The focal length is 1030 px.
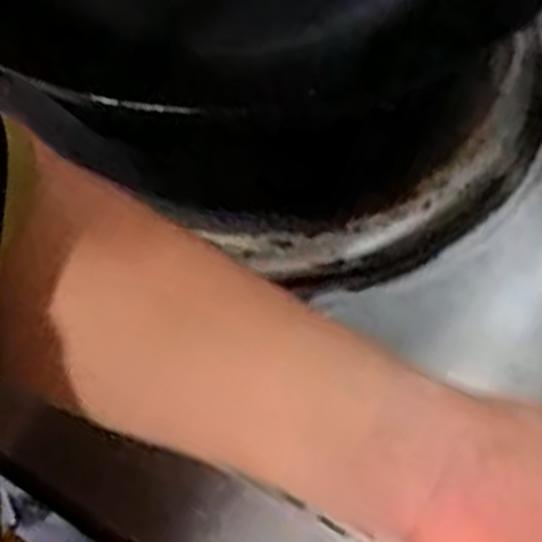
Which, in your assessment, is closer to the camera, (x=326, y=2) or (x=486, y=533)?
(x=486, y=533)

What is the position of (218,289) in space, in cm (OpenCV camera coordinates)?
(-1.9, 0.7, 36.8)

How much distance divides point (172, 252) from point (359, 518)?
11.7cm

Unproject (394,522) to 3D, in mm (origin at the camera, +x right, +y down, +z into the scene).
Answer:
(40, 82, 336)

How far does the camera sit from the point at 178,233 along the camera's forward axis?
389 millimetres

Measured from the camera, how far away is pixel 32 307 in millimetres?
388

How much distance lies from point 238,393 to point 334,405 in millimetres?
35

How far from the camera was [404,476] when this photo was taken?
32.9cm

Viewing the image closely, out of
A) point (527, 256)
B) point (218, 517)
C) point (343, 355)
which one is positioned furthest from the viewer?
point (527, 256)

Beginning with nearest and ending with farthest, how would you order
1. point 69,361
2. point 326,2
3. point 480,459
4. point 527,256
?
1. point 480,459
2. point 69,361
3. point 326,2
4. point 527,256

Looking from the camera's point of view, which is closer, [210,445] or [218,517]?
[210,445]

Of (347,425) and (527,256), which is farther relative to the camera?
(527,256)

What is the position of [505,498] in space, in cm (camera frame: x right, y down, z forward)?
(7.0, 6.8, 31.1)

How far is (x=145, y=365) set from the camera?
1.202 ft

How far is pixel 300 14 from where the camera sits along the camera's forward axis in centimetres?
69.5

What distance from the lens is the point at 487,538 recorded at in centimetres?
32.0

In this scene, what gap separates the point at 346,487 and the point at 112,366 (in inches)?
3.73

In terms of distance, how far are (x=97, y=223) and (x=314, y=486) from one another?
0.13 metres

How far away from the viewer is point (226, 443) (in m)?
0.36

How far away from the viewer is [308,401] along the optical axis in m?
0.34

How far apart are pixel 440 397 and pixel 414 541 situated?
1.97 inches

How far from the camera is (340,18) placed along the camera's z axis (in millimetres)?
688
